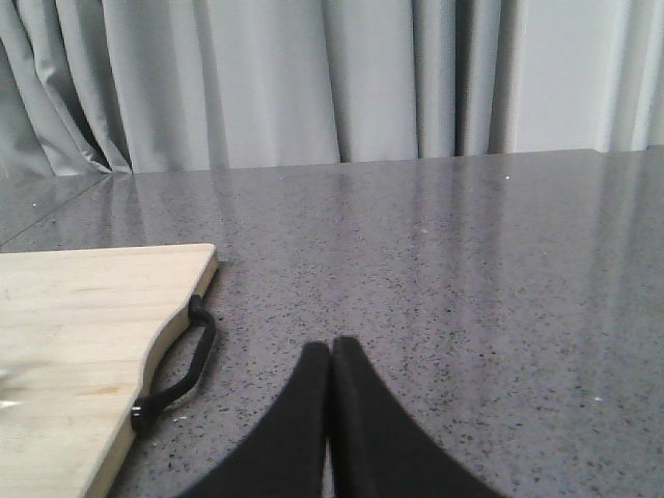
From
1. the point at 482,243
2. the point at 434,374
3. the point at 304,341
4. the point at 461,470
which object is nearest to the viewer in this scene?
the point at 461,470

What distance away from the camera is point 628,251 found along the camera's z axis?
1.290 feet

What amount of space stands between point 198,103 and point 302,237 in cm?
34.5

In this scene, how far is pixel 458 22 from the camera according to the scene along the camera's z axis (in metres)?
0.661

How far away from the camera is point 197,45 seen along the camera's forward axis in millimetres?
676

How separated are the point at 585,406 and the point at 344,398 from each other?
0.638 ft

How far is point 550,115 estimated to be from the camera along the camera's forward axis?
0.693 m

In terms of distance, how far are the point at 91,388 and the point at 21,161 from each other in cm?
59.2

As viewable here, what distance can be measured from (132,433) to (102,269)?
17.6 cm

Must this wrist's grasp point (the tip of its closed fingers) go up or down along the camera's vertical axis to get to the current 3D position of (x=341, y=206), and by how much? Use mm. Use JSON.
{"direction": "up", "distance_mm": 65}

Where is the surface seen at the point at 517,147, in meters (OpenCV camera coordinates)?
(0.252, -0.126, 0.709)

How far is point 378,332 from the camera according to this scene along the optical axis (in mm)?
304

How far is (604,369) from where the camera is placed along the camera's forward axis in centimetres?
26.2

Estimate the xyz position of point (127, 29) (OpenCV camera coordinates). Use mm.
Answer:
(-261, -261, 641)

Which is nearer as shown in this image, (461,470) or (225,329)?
(461,470)

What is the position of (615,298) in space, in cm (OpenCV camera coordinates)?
(17.9, 3.8, 32.8)

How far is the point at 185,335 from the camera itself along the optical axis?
312 mm

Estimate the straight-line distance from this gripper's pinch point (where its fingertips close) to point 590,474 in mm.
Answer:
144

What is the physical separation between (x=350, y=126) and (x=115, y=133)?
1.046ft

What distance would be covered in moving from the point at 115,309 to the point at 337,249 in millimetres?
181

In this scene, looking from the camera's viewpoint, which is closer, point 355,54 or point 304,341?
point 304,341

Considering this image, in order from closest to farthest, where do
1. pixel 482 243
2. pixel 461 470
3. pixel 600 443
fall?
pixel 461 470 < pixel 600 443 < pixel 482 243

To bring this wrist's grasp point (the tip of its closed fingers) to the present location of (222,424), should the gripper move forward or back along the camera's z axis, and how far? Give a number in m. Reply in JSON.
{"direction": "forward", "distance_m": 0.120}

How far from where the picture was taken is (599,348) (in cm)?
28.0

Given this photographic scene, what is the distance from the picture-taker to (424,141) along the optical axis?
708 millimetres

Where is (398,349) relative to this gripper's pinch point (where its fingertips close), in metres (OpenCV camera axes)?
(0.035, 0.031, 0.170)

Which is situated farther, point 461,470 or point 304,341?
point 304,341
